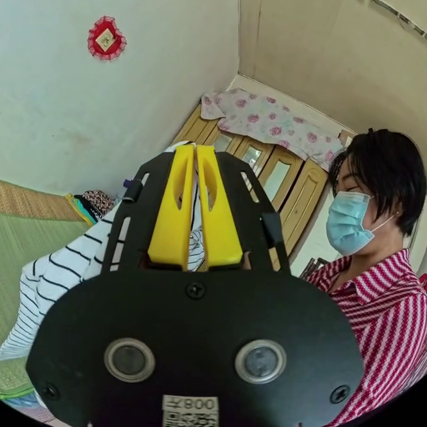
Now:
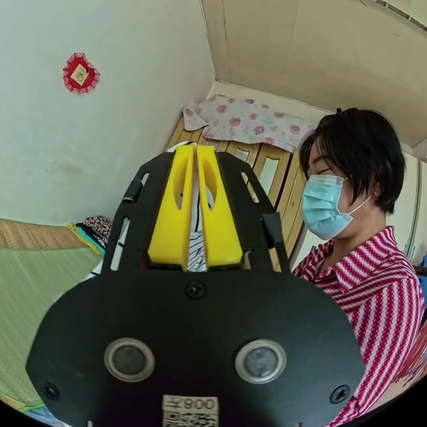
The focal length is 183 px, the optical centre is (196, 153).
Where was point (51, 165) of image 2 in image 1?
[59, 130]
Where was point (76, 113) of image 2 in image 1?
[94, 80]
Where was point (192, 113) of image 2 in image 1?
[210, 102]
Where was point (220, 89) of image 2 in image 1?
[242, 83]
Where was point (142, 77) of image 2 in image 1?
[168, 55]
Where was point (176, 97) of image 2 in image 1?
[197, 83]
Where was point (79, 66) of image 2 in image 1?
[107, 30]
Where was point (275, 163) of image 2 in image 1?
[285, 168]
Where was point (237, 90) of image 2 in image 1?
[259, 87]
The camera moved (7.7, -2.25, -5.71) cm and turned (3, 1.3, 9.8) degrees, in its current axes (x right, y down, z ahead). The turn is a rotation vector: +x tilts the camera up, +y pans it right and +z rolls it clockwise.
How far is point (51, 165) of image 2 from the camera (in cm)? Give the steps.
In image 1: (59, 130)
Lens distortion: too large to triangulate
Estimated depth ≈ 96.4 cm
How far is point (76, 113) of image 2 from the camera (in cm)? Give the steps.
In image 1: (94, 80)
Lens distortion: too large to triangulate
Estimated depth ≈ 103.9 cm
